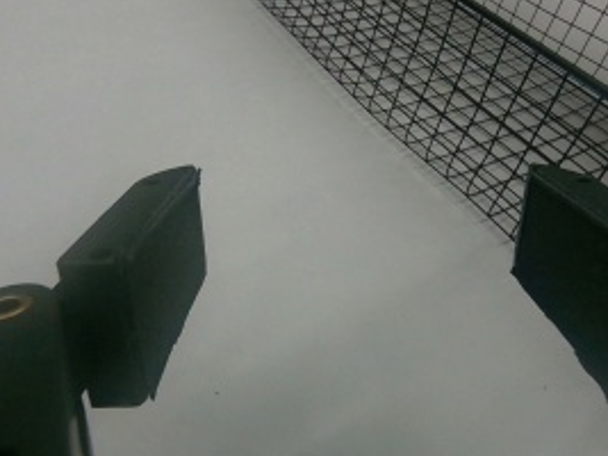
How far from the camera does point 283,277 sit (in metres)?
0.180

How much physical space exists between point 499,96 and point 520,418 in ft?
0.614

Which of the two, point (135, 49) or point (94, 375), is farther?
point (135, 49)

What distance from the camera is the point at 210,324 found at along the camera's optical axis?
0.164 metres

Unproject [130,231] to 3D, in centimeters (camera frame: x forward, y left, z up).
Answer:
(7.8, 2.7, 0.0)

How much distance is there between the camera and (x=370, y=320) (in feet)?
0.560

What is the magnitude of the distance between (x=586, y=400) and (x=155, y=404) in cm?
13.5

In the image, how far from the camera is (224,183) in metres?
0.209

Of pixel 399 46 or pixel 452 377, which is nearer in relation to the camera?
pixel 452 377

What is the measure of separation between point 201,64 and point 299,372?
0.602 feet

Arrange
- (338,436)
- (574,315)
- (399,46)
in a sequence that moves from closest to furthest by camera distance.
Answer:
(574,315), (338,436), (399,46)

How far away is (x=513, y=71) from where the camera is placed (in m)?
0.301

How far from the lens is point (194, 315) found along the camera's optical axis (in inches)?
6.53

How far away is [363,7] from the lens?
336mm

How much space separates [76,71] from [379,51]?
6.74 inches

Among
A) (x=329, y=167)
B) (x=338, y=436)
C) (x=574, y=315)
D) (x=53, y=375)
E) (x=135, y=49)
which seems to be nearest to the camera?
(x=53, y=375)

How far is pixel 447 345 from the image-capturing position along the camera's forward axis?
0.167m

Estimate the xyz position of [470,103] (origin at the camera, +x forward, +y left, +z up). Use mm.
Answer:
(270, -93, 70)

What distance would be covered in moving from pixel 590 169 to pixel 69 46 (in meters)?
0.281

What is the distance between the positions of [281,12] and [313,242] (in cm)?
19.6

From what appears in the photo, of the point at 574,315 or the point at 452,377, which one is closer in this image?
the point at 574,315

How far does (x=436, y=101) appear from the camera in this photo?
27.0 centimetres

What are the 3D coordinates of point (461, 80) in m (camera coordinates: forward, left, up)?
(0.287, -0.094, 0.088)
